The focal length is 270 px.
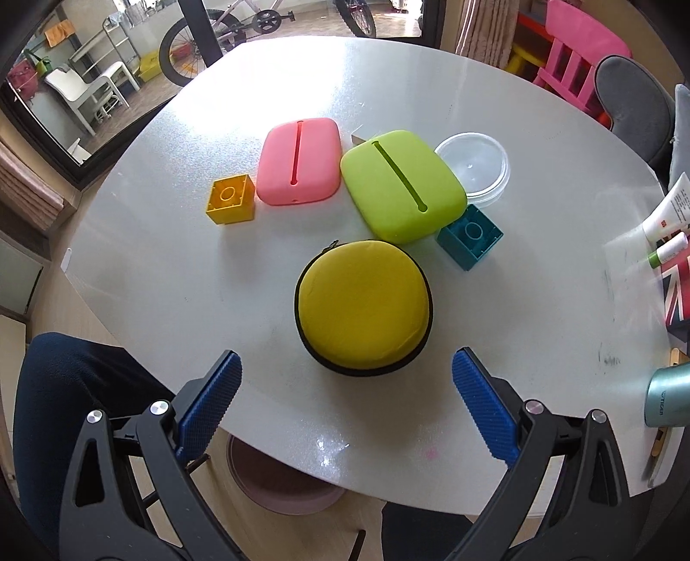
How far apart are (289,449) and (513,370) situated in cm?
15.5

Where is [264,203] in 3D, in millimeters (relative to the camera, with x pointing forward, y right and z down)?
(200, -65, -61)

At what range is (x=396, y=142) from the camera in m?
0.176

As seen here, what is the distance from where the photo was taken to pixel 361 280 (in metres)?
0.141

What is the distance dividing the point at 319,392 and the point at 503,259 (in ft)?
0.513

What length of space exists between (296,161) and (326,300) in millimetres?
123

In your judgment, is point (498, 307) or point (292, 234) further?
point (292, 234)

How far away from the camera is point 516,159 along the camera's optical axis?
0.655 feet

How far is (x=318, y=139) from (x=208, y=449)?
0.745 metres

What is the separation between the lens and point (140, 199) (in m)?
0.223

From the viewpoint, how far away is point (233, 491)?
0.489 meters

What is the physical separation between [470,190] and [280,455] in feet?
0.700

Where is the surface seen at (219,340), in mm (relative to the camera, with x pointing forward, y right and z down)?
(167, -88, 42)

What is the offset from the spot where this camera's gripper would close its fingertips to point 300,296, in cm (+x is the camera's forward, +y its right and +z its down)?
(1.6, -2.6, -2.7)

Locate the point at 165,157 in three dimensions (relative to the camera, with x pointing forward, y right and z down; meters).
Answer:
(0.241, -0.217, -0.148)

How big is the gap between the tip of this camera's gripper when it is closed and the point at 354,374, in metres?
0.018

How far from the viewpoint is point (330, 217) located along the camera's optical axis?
19.0cm

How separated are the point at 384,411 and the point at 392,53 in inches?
17.20

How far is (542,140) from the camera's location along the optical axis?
209 millimetres

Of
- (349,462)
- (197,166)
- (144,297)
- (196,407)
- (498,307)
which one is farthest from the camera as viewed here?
(197,166)

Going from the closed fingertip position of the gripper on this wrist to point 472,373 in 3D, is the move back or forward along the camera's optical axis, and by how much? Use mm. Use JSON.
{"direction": "back", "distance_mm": 38}

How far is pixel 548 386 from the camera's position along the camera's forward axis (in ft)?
0.446

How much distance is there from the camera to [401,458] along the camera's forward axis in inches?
5.27

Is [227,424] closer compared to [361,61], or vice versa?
[227,424]

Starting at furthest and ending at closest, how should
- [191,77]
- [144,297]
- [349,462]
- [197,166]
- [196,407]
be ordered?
[191,77], [197,166], [144,297], [349,462], [196,407]

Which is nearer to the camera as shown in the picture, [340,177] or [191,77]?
[340,177]

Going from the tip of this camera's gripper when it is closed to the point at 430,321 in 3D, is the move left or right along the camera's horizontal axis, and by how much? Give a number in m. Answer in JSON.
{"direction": "right", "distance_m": 0.046}
